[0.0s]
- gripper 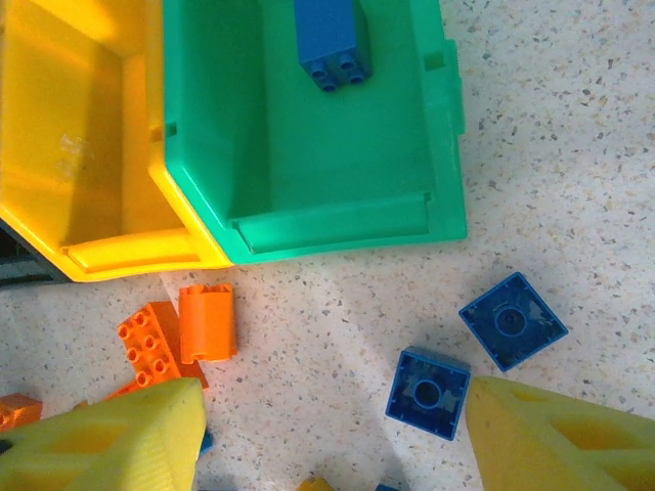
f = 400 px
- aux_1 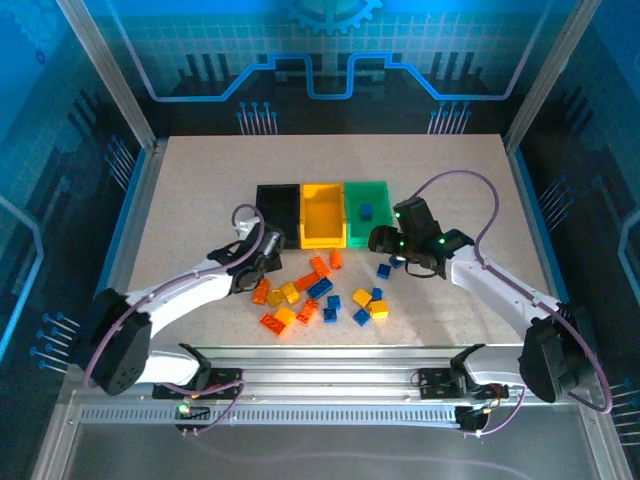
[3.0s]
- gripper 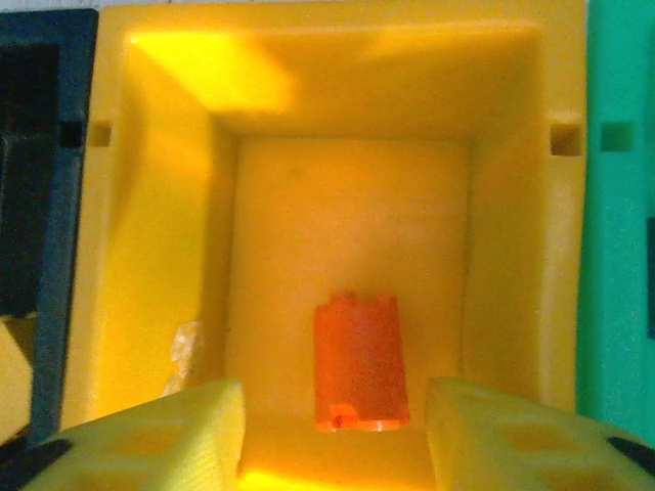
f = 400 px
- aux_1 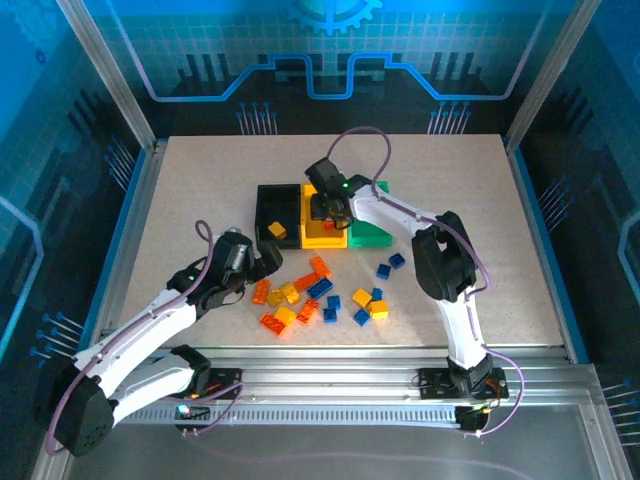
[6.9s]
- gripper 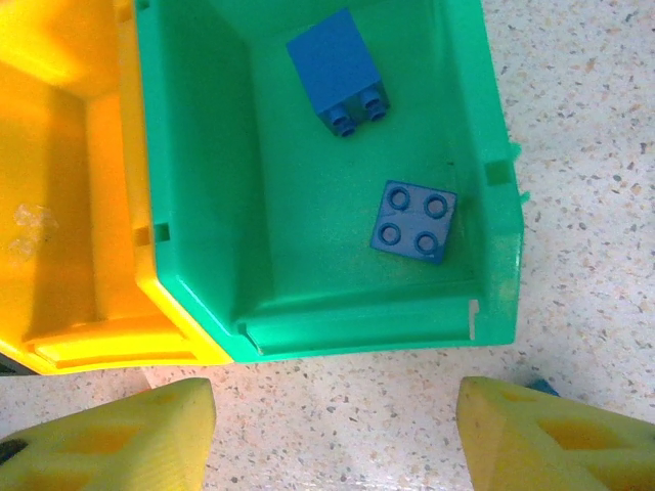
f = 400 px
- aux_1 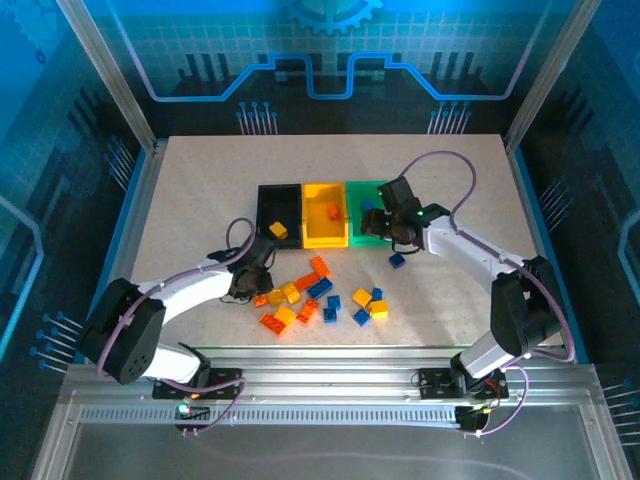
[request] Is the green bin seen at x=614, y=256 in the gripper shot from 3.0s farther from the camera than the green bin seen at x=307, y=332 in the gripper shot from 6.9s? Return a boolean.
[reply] False
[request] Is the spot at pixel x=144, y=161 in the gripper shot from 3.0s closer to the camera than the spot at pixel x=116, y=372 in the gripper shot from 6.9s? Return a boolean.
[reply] True
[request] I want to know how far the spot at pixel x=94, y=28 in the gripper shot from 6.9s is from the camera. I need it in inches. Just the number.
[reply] 7.7
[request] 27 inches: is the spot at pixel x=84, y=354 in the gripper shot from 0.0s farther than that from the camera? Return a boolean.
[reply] False
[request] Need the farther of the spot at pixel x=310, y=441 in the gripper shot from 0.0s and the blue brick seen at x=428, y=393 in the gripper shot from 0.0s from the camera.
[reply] spot at pixel x=310, y=441 in the gripper shot from 0.0s
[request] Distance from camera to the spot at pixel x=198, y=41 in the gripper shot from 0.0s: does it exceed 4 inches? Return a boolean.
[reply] True
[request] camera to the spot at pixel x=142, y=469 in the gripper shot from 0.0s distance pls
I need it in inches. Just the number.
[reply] 2.5
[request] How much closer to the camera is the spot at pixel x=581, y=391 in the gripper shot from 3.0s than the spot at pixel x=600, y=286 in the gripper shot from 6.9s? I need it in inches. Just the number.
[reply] 3.4
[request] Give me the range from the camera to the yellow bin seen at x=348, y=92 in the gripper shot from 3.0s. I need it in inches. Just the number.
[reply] 4.9
